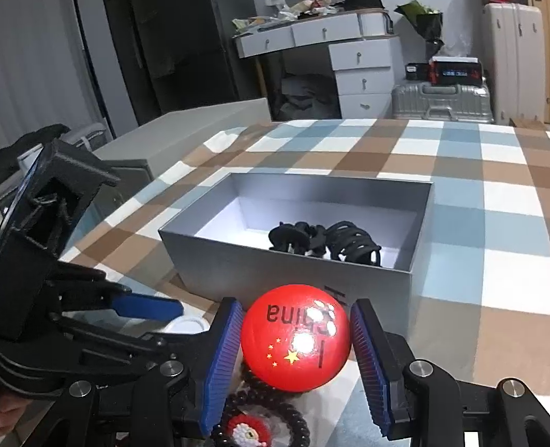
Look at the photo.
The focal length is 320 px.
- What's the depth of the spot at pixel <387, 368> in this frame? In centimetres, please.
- 7.2 centimetres, roughly.
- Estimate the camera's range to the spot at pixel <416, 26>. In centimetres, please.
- It's 143.2 centimetres away.
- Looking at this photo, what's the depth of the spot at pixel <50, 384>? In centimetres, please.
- 9.4 centimetres, roughly.
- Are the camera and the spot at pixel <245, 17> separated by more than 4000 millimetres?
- No.
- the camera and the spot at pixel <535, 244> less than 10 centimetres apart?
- No.
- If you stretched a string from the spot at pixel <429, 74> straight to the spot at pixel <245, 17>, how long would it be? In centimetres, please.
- I'd say 140.7 centimetres.
